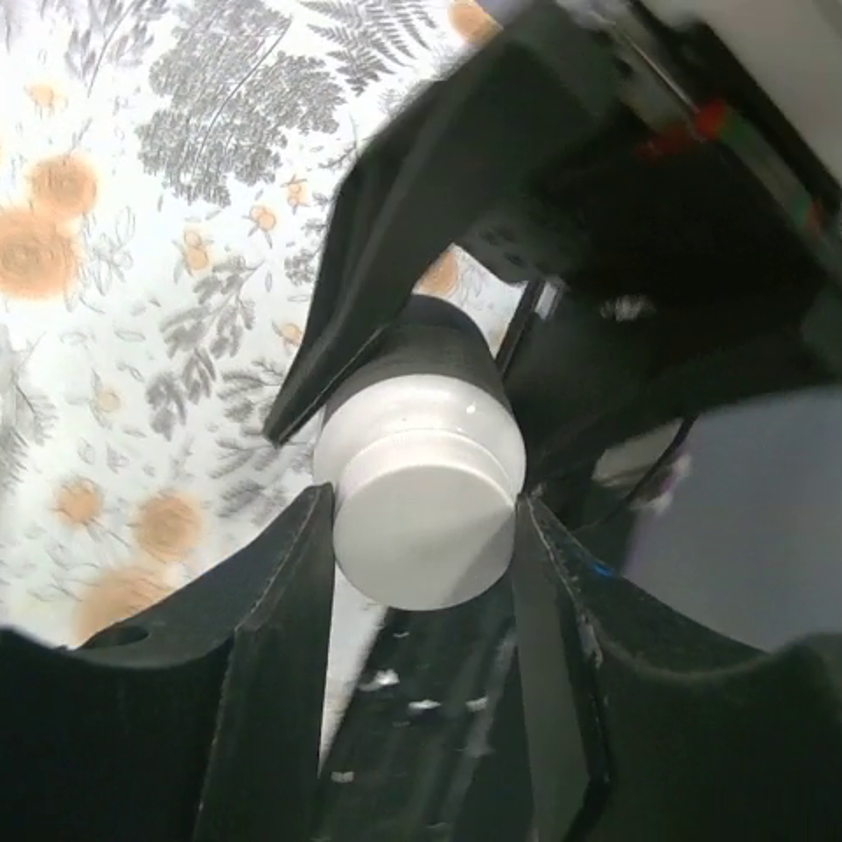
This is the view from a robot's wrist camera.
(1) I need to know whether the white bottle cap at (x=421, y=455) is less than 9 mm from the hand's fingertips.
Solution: No.
